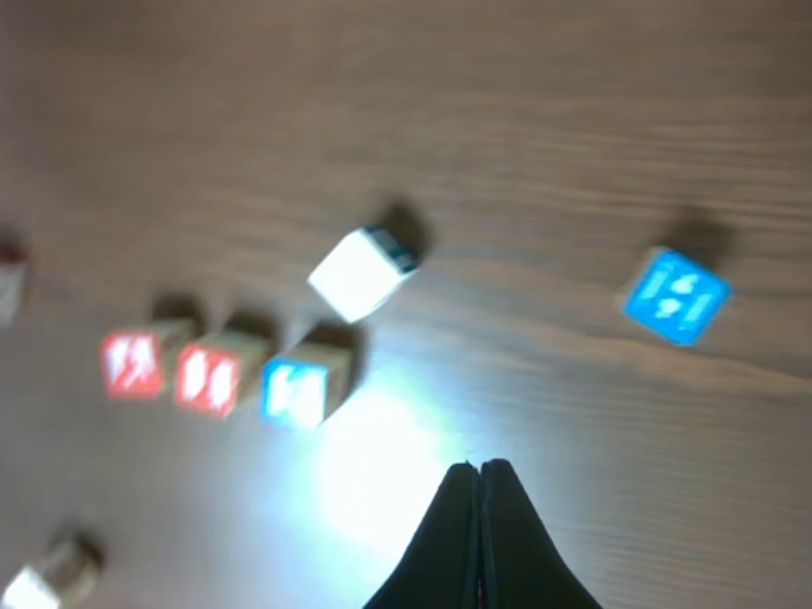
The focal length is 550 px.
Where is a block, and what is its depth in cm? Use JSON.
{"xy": [677, 295], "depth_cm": 21.8}
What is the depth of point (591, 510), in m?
0.275
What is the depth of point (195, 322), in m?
0.298
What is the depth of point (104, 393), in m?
0.317
